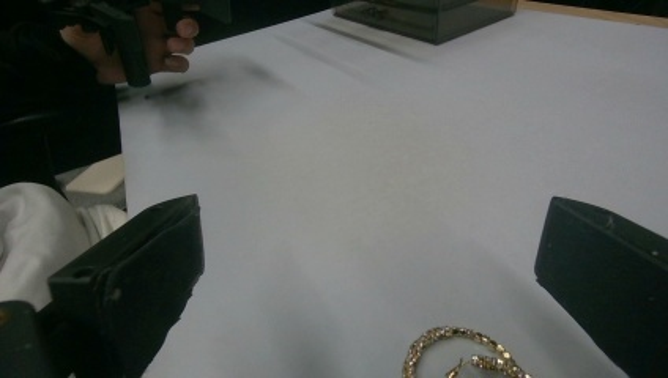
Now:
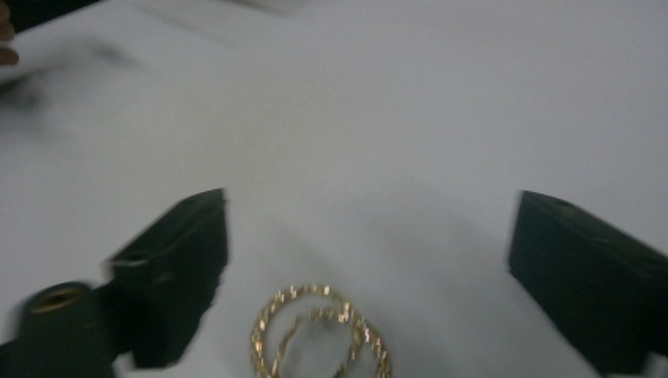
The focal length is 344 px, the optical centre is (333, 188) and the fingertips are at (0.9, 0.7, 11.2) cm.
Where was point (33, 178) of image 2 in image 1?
[190, 168]
